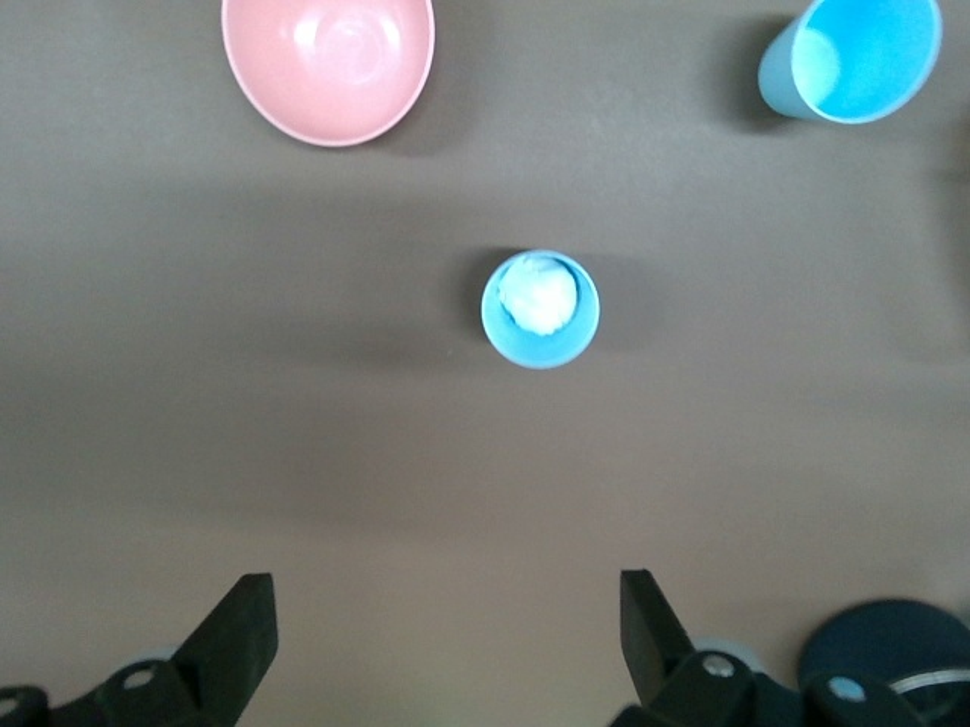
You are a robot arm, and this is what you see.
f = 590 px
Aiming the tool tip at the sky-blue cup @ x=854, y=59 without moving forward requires 24.9 cm to the right and 23.2 cm up.
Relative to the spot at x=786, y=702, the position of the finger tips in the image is higher.
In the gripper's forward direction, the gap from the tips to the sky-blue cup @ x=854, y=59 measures 23.7 cm.
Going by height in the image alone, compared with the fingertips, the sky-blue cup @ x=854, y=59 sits higher.
